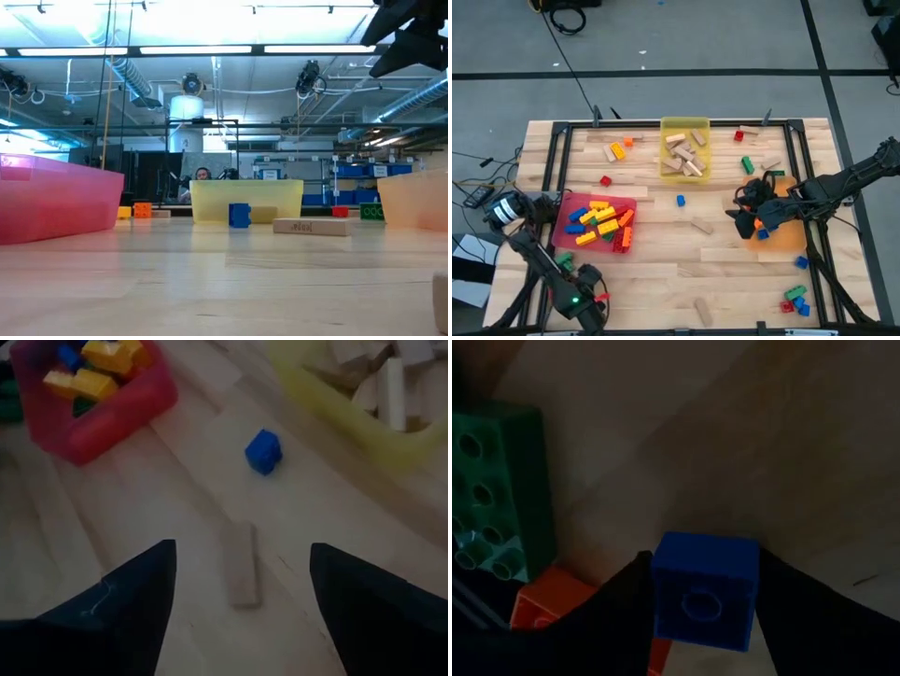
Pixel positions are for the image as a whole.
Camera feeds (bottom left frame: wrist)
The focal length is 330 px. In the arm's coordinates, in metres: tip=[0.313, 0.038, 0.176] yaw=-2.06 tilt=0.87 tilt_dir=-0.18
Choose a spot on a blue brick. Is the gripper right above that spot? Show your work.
Blue brick: pixel (262, 450)
Going straight down, the gripper lands at: (308, 615)
Gap right in the picture: about -0.022 m
Gap up in the picture: about 0.148 m
Picture right, in the arm's axes = (cos(yaw), sin(yaw)) = (cos(-2.06), sin(-2.06)) = (-0.470, -0.883)
Picture up, in the arm's axes = (-sin(yaw), cos(yaw)) = (0.883, -0.470)
Move = gap right * picture right + gap up * picture up = -0.022 * (-0.470, -0.883) + 0.148 * (0.883, -0.470) = (0.141, -0.050) m
New position = tip + move = (0.313, 0.038) + (0.141, -0.050) = (0.454, -0.012) m
Length of the move = sqrt(0.141^2 + (-0.050)^2) = 0.150 m
Lined up (within 0.02 m)? 0.150 >= 0.02, so no
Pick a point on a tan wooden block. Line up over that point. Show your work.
Tan wooden block: pixel (243, 567)
Going straight down, the gripper lands at: (308, 615)
Gap right in the picture: about -0.052 m
Gap up in the picture: about 0.042 m
Picture right, in the arm's axes = (cos(yaw), sin(yaw)) = (cos(-2.06), sin(-2.06)) = (-0.470, -0.883)
Picture up, in the arm's axes = (-sin(yaw), cos(yaw)) = (0.883, -0.470)
Move = gap right * picture right + gap up * picture up = -0.052 * (-0.470, -0.883) + 0.042 * (0.883, -0.470) = (0.062, 0.026) m
New position = tip + move = (0.313, 0.038) + (0.062, 0.026) = (0.375, 0.064) m
Length of the move = sqrt(0.062^2 + 0.026^2) = 0.067 m
Lined up to begin with (within 0.02 m)? 0.067 >= 0.02, so no
